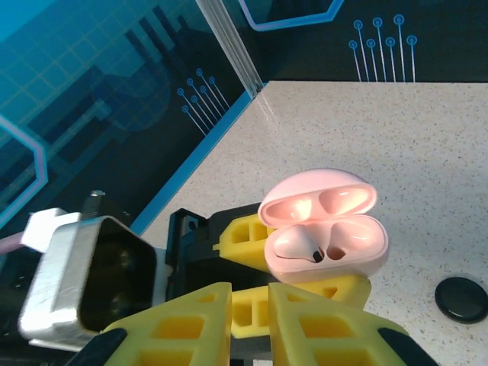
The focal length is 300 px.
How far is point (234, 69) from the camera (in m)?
0.83
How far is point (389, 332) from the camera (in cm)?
6.1
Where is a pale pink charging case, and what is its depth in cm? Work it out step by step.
Pixel: (324, 200)
Edge pixels: (314, 169), (330, 277)
Apparent size = sqrt((330 - 314)^2 + (277 - 169)^2) = 109 px
Physical size: about 4.3 cm
Distance from the camera = focal length * physical size / apparent size = 300 * 4.3 / 109 = 11.8 cm
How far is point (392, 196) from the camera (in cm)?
44.9
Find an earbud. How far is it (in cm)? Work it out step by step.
Pixel: (295, 243)
Edge pixels: (276, 239), (318, 245)
Apparent size = sqrt((318 - 276)^2 + (245 - 239)^2) = 42 px
Physical size: about 1.6 cm
Distance from the camera = focal length * physical size / apparent size = 300 * 1.6 / 42 = 11.4 cm
